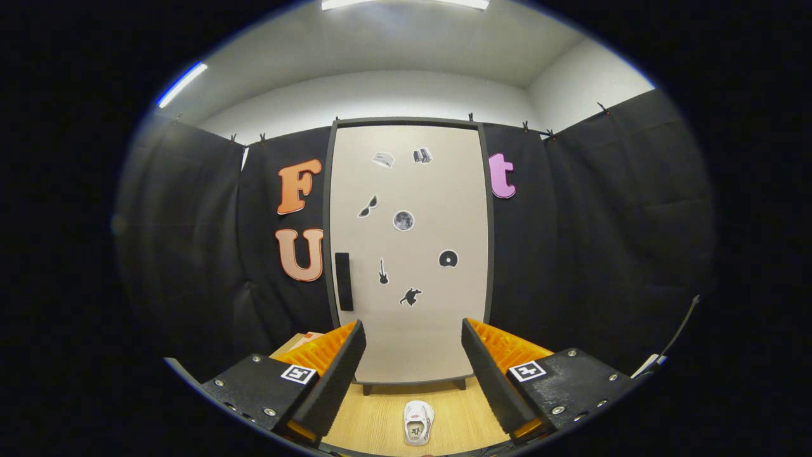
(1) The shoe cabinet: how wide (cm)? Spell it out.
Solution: Thirty-four centimetres.
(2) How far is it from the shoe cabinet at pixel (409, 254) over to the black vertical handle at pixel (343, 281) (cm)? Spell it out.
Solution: Fifteen centimetres.
